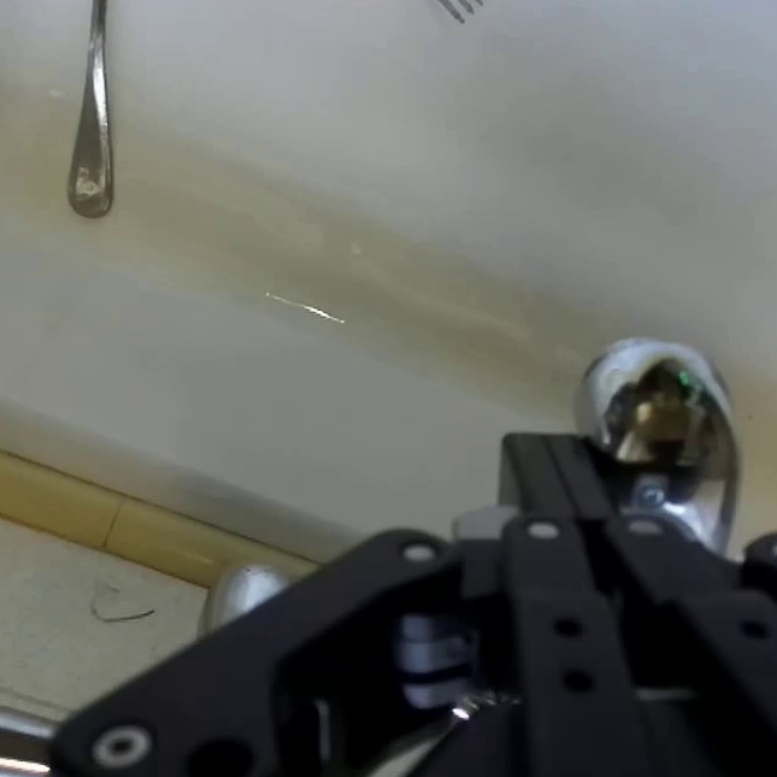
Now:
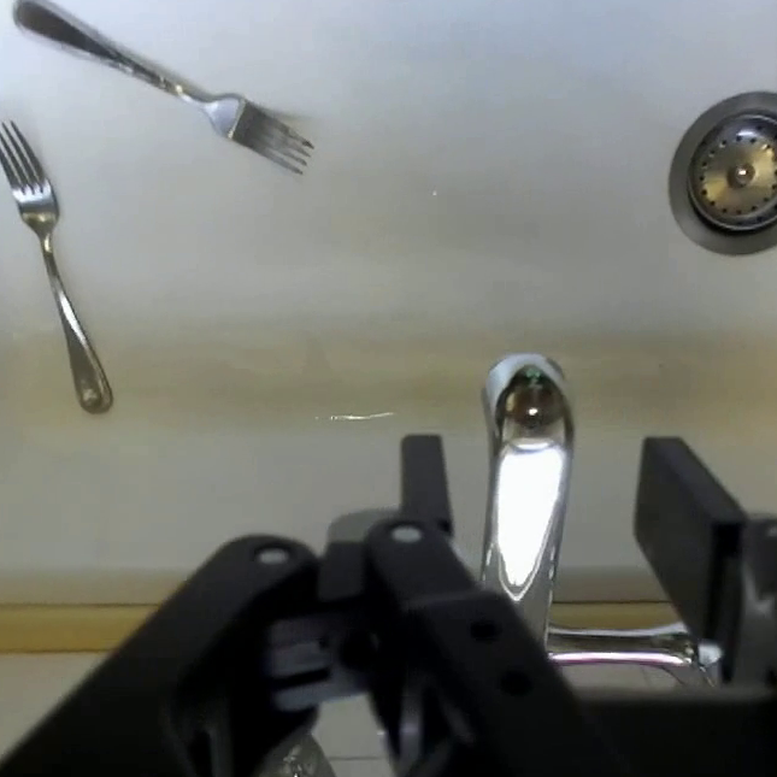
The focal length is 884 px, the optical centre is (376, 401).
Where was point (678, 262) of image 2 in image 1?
out of view
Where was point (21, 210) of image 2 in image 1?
out of view
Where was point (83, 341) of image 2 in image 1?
[102, 122]
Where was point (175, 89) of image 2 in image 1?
out of view
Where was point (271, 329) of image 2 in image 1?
[335, 199]
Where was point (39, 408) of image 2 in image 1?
[14, 181]
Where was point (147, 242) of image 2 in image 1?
[229, 29]
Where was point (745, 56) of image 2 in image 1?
out of view
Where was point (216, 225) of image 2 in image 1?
[322, 43]
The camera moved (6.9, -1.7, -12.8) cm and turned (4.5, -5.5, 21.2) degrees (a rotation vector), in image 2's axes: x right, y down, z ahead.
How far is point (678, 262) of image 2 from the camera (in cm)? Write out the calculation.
Same point in image 1: out of view, so can't triangulate
Depth ~ 64.2 cm
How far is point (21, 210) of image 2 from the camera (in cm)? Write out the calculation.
Same point in image 1: out of view, so can't triangulate
Depth ~ 61.4 cm
